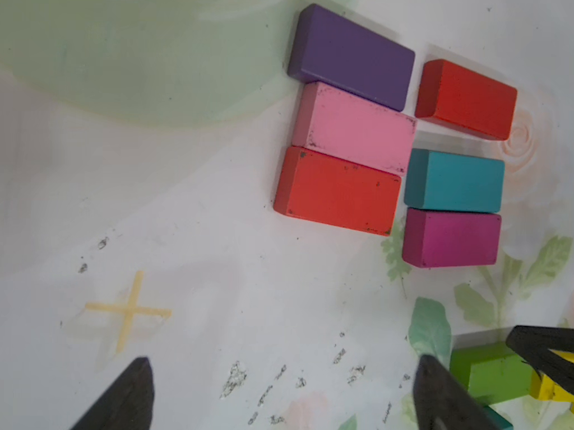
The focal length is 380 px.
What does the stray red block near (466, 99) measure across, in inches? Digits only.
1.2

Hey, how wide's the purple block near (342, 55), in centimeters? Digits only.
3.0

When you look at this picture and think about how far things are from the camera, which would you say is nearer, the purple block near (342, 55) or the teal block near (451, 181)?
purple block

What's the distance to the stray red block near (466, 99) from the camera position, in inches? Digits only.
8.1

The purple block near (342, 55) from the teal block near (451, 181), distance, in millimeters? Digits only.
90

